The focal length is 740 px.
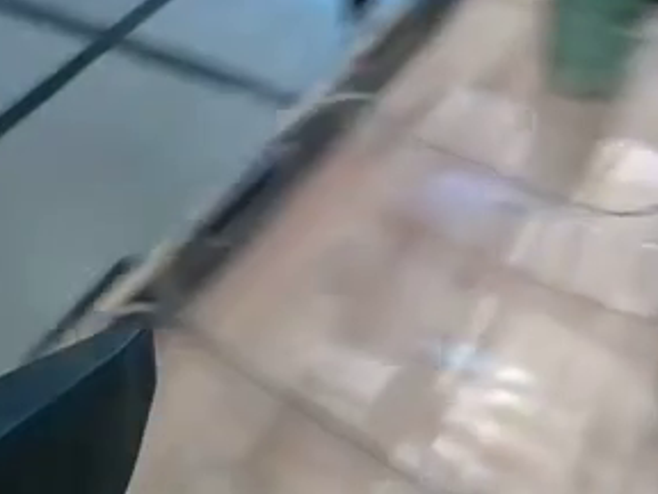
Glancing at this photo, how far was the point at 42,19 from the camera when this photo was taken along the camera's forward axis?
2277 mm

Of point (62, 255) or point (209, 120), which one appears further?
point (209, 120)

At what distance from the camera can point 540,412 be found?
0.400 m

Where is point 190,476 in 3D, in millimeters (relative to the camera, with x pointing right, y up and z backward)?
(-73, -122, -396)

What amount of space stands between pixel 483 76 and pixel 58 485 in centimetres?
55.3

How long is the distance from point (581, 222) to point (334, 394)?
0.659ft

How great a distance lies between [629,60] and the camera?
587 mm

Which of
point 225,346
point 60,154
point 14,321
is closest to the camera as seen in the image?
point 225,346

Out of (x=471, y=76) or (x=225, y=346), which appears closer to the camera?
(x=225, y=346)

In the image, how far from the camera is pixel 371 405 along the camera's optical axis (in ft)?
1.355

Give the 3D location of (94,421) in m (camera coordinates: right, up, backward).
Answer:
(-0.028, -0.021, -0.089)

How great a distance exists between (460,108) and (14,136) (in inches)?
65.24

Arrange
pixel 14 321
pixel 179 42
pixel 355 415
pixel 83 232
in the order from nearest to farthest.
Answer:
pixel 355 415, pixel 14 321, pixel 83 232, pixel 179 42

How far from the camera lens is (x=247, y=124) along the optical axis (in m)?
1.874

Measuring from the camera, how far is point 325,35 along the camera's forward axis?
6.869 ft

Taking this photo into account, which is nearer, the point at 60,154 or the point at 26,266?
the point at 26,266

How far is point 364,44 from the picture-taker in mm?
596

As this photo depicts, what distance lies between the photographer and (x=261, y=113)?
6.244 ft

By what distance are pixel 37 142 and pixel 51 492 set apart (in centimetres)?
199.0

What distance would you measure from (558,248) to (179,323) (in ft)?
0.802

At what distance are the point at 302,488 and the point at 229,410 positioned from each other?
63 mm

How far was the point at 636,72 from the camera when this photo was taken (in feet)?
1.889

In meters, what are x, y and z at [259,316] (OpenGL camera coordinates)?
(-0.042, -0.043, -0.458)
